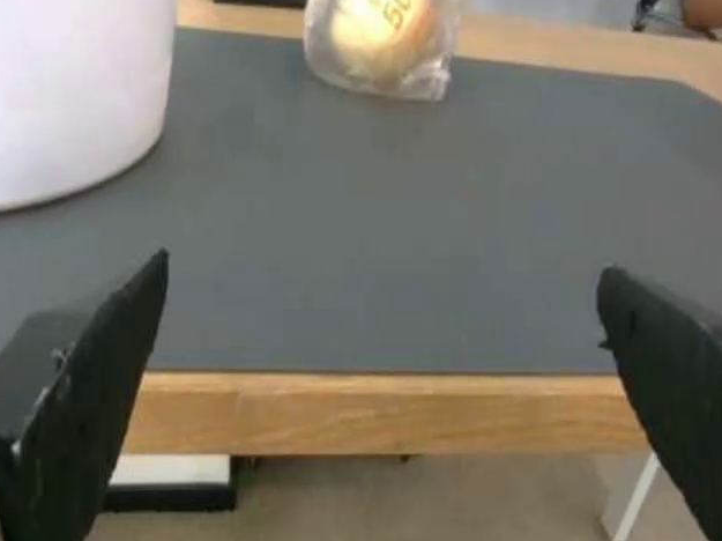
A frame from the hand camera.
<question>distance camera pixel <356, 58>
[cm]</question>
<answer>41.6 centimeters</answer>
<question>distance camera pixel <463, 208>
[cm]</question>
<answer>32.3 centimeters</answer>
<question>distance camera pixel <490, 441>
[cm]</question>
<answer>23.2 centimeters</answer>
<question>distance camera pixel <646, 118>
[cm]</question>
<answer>50.2 centimeters</answer>
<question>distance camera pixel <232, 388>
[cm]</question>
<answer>20.0 centimeters</answer>
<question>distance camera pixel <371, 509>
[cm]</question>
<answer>117.6 centimeters</answer>
